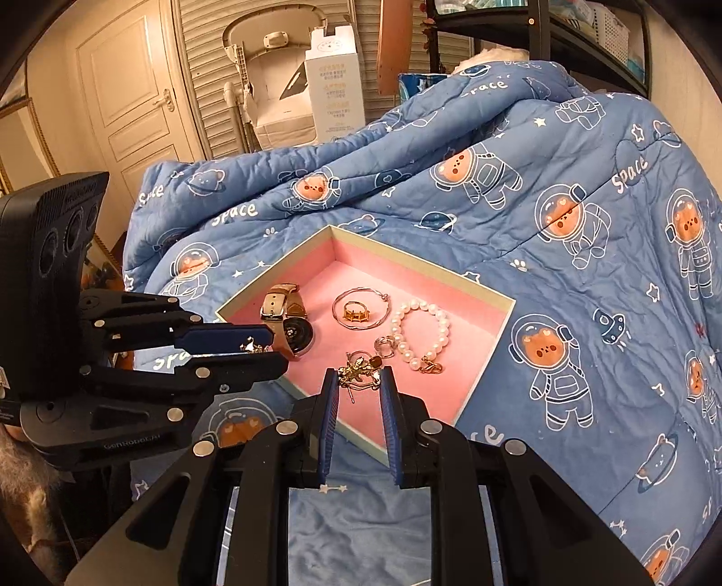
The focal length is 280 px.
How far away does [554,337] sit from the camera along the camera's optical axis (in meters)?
0.21

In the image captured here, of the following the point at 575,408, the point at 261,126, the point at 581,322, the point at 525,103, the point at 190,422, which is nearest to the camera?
the point at 190,422

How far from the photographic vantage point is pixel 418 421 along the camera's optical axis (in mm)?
84

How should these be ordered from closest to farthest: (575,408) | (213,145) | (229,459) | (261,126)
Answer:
(229,459) → (575,408) → (261,126) → (213,145)

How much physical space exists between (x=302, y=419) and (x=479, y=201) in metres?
0.31

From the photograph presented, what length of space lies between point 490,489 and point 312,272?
0.859 ft

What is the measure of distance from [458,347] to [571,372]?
0.368 ft

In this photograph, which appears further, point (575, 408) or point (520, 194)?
point (520, 194)

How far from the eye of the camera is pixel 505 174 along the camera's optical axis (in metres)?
0.26

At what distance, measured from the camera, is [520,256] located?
0.28 metres

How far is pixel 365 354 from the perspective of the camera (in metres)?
0.23

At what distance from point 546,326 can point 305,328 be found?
0.23 meters

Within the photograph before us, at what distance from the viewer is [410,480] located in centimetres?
6.5

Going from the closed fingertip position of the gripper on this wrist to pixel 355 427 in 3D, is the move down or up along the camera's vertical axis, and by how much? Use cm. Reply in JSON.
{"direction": "down", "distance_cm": 5.3}

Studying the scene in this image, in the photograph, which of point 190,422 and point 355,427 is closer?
point 190,422

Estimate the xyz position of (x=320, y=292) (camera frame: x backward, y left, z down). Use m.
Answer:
(-0.280, 0.041, -0.012)

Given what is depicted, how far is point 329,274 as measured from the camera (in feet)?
0.97

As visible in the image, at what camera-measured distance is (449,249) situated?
30.7 centimetres

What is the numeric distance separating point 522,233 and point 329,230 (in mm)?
223

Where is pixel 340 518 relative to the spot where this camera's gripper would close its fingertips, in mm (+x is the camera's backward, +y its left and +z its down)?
(-11, 14, 103)

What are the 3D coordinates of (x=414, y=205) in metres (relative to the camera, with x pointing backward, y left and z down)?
(-0.339, -0.071, -0.129)

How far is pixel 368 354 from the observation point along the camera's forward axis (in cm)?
22.8

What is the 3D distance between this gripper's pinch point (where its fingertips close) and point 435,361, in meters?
0.11

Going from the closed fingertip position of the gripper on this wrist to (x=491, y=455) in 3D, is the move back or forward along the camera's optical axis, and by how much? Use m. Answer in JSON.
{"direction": "back", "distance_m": 0.063}

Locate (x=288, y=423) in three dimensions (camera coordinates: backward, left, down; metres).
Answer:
(-0.079, 0.023, 0.037)

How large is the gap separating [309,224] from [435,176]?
173 mm

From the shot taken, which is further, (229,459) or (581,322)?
(581,322)
